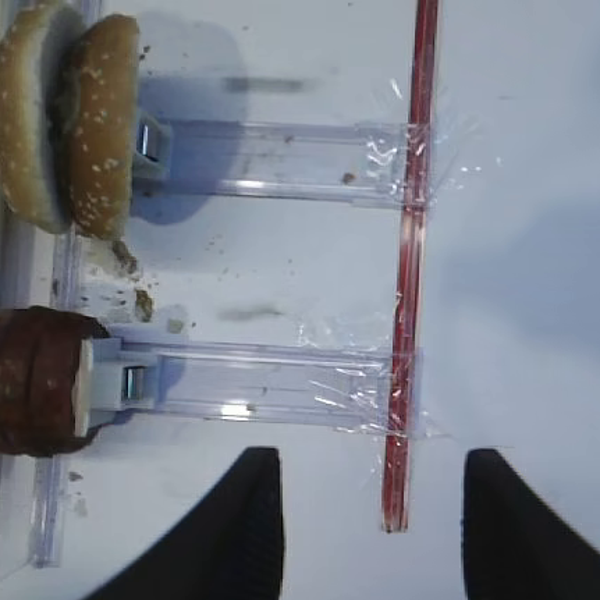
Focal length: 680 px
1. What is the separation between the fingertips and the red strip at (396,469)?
Roughly 203 mm
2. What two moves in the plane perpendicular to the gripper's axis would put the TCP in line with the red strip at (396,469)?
Right by 11 mm; down by 111 mm
